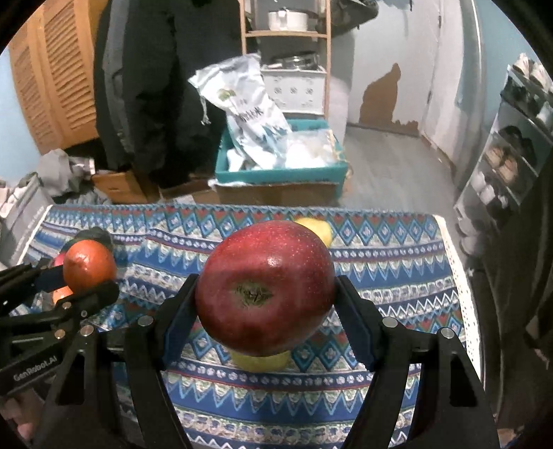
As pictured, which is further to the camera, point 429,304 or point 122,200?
point 122,200

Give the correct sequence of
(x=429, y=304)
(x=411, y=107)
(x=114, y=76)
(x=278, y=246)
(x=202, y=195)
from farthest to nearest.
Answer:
(x=411, y=107) > (x=202, y=195) > (x=114, y=76) > (x=429, y=304) > (x=278, y=246)

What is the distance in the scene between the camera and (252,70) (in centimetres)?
51.7

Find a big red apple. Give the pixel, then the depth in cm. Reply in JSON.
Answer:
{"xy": [265, 287], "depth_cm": 8.5}

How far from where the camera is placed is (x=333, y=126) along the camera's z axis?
107.4cm

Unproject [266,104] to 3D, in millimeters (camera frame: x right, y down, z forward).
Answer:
(-29, -371, 597)

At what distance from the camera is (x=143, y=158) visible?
56.8 cm

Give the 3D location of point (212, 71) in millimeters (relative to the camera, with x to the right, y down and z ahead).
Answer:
(-161, -392, 438)

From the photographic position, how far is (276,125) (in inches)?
24.56

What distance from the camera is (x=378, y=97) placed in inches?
50.63

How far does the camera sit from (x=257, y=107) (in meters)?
0.585

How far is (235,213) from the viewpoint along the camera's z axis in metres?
0.394

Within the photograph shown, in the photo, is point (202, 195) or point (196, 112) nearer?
point (196, 112)

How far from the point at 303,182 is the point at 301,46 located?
70.2cm

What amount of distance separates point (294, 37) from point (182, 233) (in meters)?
0.943

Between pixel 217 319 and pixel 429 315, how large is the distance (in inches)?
13.51

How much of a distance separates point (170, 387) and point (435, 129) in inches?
78.67

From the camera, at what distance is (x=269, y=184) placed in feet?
1.815
